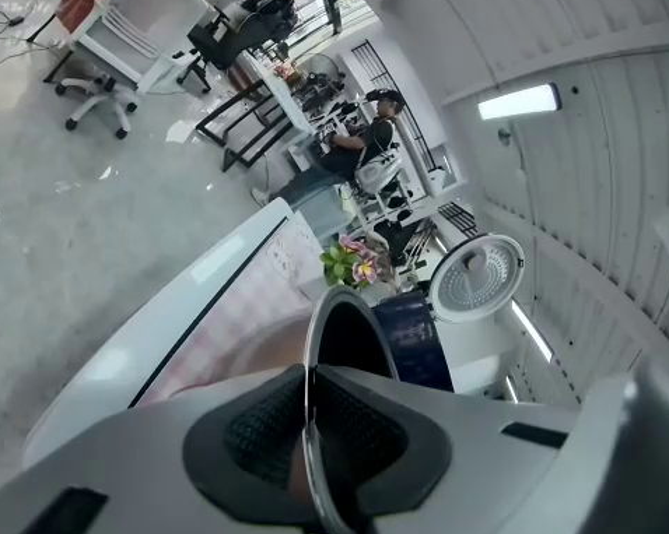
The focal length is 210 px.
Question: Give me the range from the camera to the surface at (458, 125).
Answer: approx. 3.01 m

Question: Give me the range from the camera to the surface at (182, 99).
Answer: approx. 1.27 m

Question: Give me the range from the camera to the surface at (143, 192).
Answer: approx. 0.81 m

